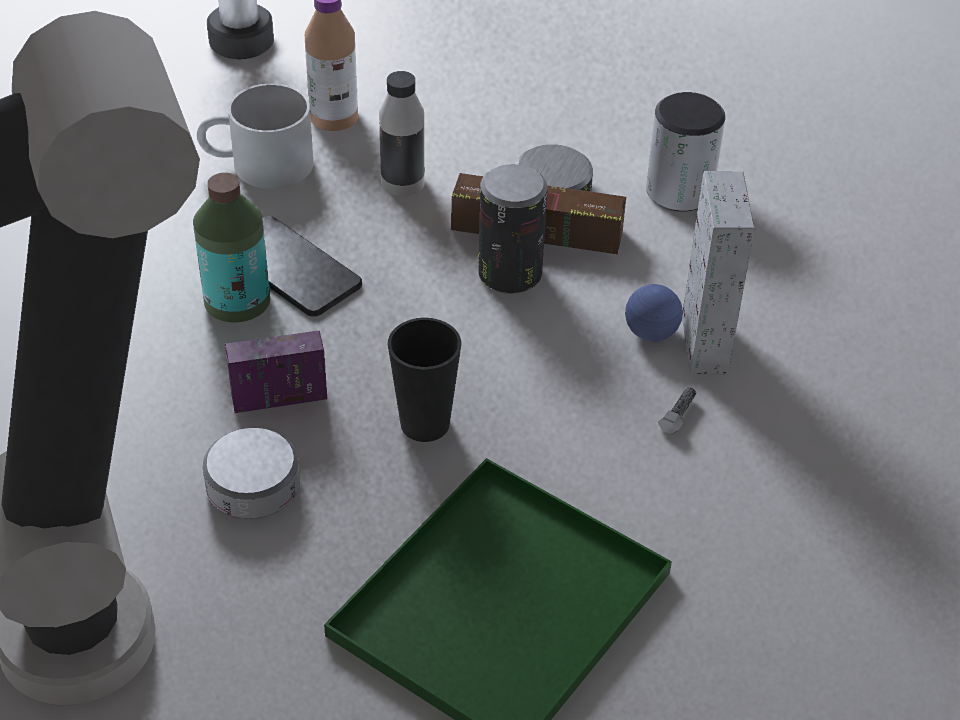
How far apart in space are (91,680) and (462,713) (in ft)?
0.969

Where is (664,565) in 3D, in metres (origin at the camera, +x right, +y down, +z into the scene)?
(0.160, 0.178, 1.408)

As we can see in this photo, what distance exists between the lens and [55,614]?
4.056 feet

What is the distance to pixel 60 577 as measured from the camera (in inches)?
47.61

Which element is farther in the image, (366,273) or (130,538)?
(366,273)

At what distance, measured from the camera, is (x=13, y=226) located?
1.721m

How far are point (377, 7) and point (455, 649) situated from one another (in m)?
0.965

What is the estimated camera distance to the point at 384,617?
137.2 cm

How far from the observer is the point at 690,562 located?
142.3cm

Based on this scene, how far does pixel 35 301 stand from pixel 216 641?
15.77 inches

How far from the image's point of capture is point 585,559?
1.419 metres

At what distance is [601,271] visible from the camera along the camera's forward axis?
66.48 inches

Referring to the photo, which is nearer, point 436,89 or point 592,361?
point 592,361

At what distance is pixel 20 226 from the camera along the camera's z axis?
1.721 m

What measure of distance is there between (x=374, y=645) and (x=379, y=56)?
851mm

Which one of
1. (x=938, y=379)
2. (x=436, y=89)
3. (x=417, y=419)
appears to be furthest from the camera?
(x=436, y=89)

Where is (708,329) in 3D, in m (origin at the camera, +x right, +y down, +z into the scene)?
(0.217, -0.029, 1.542)

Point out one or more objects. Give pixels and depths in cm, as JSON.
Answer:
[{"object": "mug", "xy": [266, 148], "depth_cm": 173.4}, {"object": "bolt", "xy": [674, 416], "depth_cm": 152.0}]
